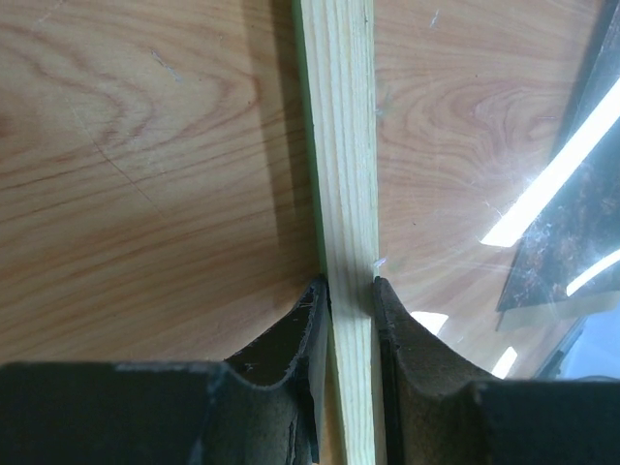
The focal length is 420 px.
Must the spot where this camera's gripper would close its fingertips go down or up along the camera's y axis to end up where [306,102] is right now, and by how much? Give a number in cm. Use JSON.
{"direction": "up", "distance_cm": 5.7}

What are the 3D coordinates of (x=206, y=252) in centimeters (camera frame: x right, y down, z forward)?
(-2.8, 0.6, 12.0)

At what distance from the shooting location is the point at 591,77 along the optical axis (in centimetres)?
28.6

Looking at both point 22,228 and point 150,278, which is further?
point 150,278

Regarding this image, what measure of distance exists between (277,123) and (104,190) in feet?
0.16

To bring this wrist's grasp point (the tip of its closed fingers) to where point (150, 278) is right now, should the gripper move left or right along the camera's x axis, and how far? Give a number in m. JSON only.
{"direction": "left", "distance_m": 0.054}

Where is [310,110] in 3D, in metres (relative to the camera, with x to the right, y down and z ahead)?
(0.000, -0.035, 0.123)

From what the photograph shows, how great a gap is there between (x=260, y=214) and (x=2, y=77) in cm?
6.7

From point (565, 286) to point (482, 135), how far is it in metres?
0.28

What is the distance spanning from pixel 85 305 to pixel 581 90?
33.4cm

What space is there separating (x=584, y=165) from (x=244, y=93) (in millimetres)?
332

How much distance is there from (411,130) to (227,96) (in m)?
0.09

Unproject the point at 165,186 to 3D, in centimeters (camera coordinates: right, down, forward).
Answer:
(-3.5, -1.1, 10.5)

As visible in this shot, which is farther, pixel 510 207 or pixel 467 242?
pixel 510 207

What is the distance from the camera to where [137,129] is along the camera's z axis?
3.79 inches

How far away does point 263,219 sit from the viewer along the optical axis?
130 millimetres

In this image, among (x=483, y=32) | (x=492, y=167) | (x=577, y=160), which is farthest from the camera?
(x=577, y=160)

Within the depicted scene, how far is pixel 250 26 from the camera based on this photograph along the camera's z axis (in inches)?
4.17

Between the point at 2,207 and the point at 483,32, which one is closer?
the point at 2,207

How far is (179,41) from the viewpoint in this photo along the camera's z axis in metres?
0.10

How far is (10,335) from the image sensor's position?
9.3 cm

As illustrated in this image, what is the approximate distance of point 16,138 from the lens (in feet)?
0.27

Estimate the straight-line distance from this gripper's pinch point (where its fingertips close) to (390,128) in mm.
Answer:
61

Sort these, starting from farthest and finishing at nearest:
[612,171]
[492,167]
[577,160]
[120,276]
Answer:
[612,171], [577,160], [492,167], [120,276]

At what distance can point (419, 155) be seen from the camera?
0.18 metres

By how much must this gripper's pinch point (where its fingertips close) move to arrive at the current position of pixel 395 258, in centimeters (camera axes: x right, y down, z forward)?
(2.6, -0.7, 4.2)

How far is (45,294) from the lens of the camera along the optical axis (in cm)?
9.5
